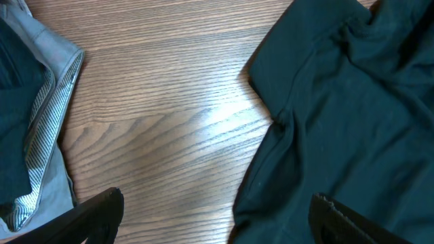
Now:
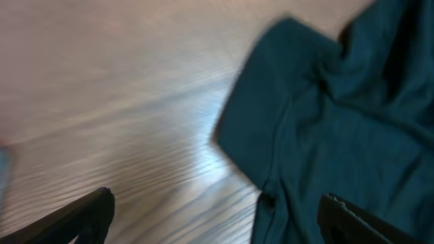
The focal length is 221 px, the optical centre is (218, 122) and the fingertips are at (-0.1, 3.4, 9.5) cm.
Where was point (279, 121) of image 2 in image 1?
[301, 69]
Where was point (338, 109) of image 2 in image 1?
[352, 70]
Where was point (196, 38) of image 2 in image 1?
out of view
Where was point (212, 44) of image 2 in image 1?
out of view
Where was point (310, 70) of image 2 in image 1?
[336, 32]
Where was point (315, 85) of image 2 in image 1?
[338, 47]
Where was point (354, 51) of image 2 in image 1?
[381, 21]
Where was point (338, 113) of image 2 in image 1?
[352, 73]
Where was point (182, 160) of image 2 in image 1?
[214, 88]
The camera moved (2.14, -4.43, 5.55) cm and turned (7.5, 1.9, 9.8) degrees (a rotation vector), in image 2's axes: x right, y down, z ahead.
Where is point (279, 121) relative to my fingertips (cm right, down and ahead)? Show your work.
Same point in image 1: (301, 69)
Lens distortion: small
With the camera's turn undone = (301, 69) rotated by (-7.5, -1.9, -9.8) degrees = (283, 87)
Shift in y = 87 - 121 = -34 px
Pixels from centre = 87 - 122 = -35 px
Depth = (focal length · move down - pixels from centre · move ahead) / shift = (221 · (-4.43) - (-35) · 5.55) / (-34) = (-979.03 - (-194.25)) / (-34) = -784.78 / (-34) = 23.1 cm
Right of the camera = (x - centre x) · depth / focal length = (279 - 218) · 23.1 / 221 = 6.4 cm
Down from the camera = (y - centre y) · depth / focal length = (121 - 122) · 23.1 / 221 = -0.1 cm
From the fingertips = (right, down, depth) - fingertips = (6.4, -0.1, 23.1) - (-0.1, 3.4, 9.5) = (6.5, -3.5, 13.6) cm
Between the fingers? no
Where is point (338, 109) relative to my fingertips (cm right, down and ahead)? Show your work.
Same point in image 1: (352, 70)
Lens distortion: small
With the camera's turn undone = (352, 70) rotated by (-7.5, -1.9, -9.8) degrees = (331, 80)
Shift in y = 80 - 109 = -29 px
Pixels from centre = 80 - 122 = -42 px
Depth = (focal length · move down - pixels from centre · move ahead) / shift = (221 · (-4.43) - (-42) · 5.55) / (-29) = (-979.03 - (-233.1)) / (-29) = -745.93 / (-29) = 25.7 cm
Right of the camera = (x - centre x) · depth / focal length = (338 - 218) · 25.7 / 221 = 14.0 cm
Down from the camera = (y - centre y) · depth / focal length = (109 - 122) · 25.7 / 221 = -1.5 cm
From the fingertips = (right, down, depth) - fingertips = (14.0, -1.5, 25.7) - (-0.1, 3.4, 9.5) = (14.1, -4.9, 16.2) cm
Between the fingers? no
